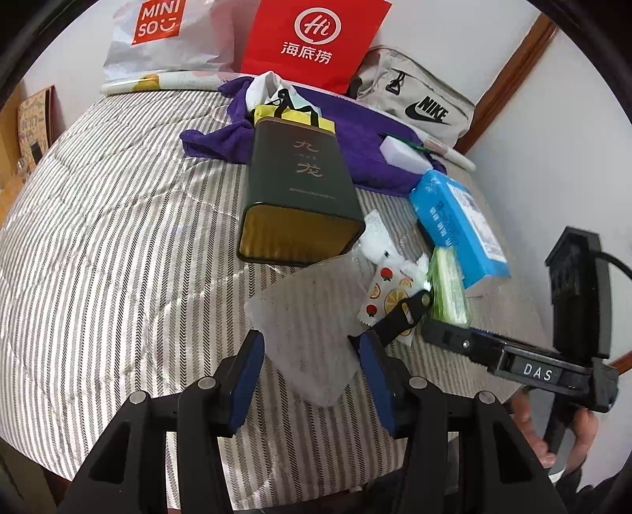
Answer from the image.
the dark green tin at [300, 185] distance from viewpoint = 14.4 centimetres
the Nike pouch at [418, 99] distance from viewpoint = 39.5 centimetres
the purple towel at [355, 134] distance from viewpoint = 35.2 centimetres
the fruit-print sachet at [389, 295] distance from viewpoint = 19.5 centimetres
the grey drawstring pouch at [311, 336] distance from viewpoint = 16.7 centimetres
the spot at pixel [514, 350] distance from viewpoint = 9.2 centimetres
